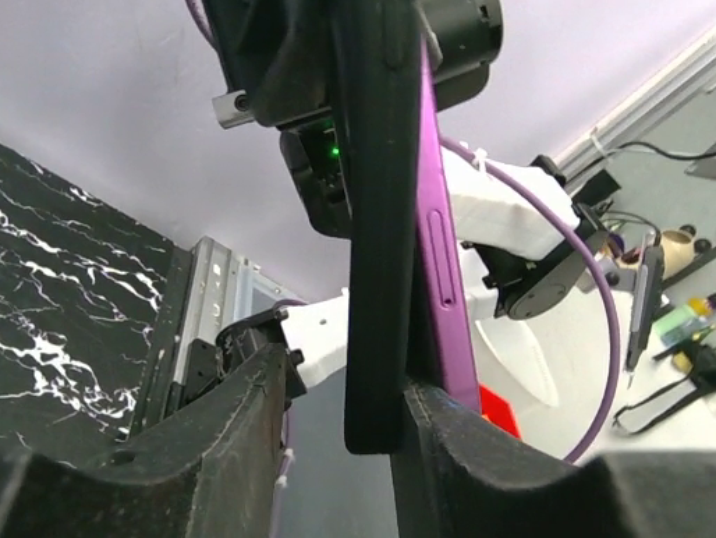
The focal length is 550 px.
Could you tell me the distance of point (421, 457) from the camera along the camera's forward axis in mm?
93

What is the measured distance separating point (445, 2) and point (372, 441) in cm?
21.5

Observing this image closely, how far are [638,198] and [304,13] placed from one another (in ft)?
10.608

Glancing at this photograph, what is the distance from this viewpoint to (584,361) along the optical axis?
2.367 metres

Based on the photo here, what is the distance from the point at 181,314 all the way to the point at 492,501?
0.637m

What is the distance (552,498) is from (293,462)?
0.607m

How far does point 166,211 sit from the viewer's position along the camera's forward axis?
714 millimetres

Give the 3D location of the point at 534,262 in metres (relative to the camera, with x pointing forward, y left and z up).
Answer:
(0.480, -0.153, 0.005)

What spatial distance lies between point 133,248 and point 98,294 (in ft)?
0.323

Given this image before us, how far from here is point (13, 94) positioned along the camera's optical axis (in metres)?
0.592

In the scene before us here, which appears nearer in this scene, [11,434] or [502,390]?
[11,434]

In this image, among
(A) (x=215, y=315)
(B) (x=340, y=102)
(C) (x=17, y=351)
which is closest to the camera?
(B) (x=340, y=102)

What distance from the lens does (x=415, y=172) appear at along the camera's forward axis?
0.335 ft

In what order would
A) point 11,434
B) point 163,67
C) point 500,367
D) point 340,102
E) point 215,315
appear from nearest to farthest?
point 340,102 → point 11,434 → point 163,67 → point 215,315 → point 500,367

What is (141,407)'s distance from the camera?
0.515 m

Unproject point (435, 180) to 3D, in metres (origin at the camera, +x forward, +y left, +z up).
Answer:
(0.111, -0.015, 0.018)

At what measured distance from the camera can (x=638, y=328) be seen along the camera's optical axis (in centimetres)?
66.2

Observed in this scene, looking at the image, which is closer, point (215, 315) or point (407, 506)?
point (407, 506)

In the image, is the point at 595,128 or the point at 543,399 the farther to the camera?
the point at 543,399

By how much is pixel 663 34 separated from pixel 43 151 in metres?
0.730

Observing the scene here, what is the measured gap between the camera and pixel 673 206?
9.177ft

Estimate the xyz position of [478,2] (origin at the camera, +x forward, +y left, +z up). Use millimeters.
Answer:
(260, -56, 124)

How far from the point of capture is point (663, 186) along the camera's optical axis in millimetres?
2891
